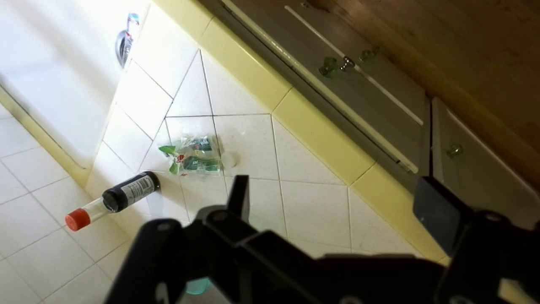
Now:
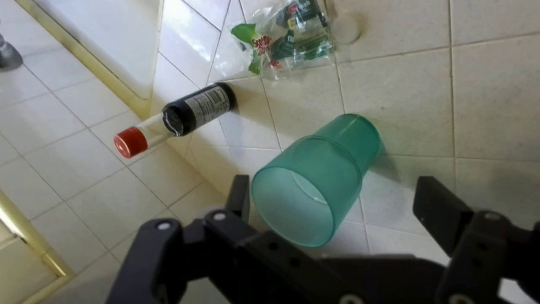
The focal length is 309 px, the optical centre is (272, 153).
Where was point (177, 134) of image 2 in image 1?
[113, 211]
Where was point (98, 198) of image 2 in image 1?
[34, 254]
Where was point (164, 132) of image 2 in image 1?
[103, 210]
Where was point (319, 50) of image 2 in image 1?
[214, 167]
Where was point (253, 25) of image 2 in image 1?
[174, 147]
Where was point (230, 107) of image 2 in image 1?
[155, 189]
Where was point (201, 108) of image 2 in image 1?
[132, 193]
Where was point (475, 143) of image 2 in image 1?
[295, 231]
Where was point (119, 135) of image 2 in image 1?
[69, 215]
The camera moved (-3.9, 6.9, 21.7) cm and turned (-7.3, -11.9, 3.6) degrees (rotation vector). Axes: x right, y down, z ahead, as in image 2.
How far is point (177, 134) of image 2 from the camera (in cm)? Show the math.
Match in image 1: (113, 211)
Lens distortion: small
Corrected for the turn = (113, 211) rotated by (7.3, 11.9, -3.6) degrees = (191, 175)
Parallax in y = 175 - 134 = 41 px
Pixels from centre = 175 - 153 = 22 px
Depth = (focal length * move down - pixels from centre * move ahead) / parallax = (309 * 6.9 - 22 * 21.7) / 41 = (2132.1 - 477.4) / 41 = 1654.7 / 41 = 40.4 cm
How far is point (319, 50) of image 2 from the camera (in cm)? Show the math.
Match in image 1: (214, 167)
Lens distortion: small
Corrected for the turn = (214, 167) rotated by (7.3, 11.9, -3.6) degrees = (279, 129)
Parallax in y = 129 - 50 = 79 px
Pixels from centre = 129 - 153 = -24 px
Depth = (focal length * move down - pixels from centre * move ahead) / parallax = (309 * 6.9 - (-24) * 21.7) / 79 = (2132.1 - (-520.8)) / 79 = 2652.9 / 79 = 33.6 cm
